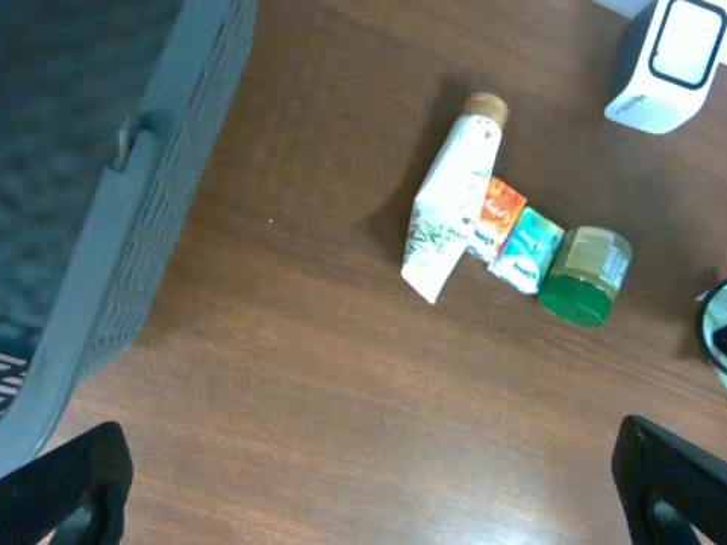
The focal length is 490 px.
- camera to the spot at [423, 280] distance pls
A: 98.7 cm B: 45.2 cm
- B
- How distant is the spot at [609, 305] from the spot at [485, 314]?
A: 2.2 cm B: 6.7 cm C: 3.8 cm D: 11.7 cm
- D
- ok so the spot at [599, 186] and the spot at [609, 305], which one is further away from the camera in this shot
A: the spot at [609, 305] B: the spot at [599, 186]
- B
